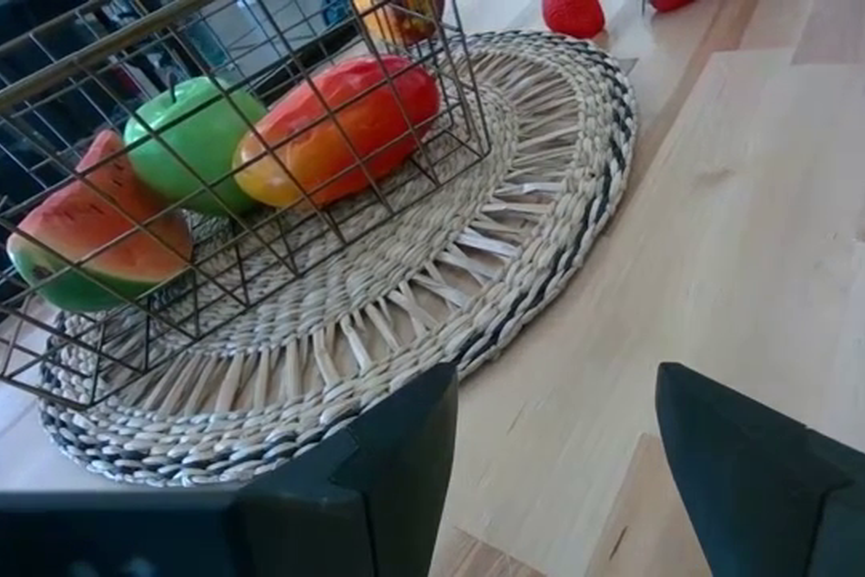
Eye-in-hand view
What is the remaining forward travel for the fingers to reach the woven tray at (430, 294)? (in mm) 112 mm
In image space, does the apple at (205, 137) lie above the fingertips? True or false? true
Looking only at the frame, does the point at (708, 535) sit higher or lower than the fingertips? lower
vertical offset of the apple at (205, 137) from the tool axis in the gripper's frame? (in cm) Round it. up 4 cm
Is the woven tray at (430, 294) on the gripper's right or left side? left
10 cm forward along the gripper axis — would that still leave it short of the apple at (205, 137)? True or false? true
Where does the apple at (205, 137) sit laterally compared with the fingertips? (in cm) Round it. left 18 cm
